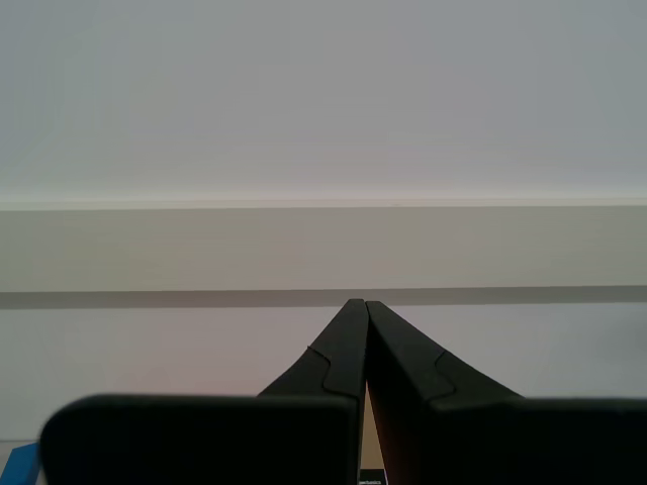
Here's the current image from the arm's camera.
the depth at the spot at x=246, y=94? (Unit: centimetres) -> roughly 21.4 centimetres
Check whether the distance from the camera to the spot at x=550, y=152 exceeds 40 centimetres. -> no
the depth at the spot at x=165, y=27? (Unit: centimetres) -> roughly 20.0 centimetres
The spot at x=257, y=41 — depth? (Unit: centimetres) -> roughly 20.2 centimetres
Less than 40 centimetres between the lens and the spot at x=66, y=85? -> yes
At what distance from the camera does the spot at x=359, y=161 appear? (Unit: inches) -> roughly 8.9 inches
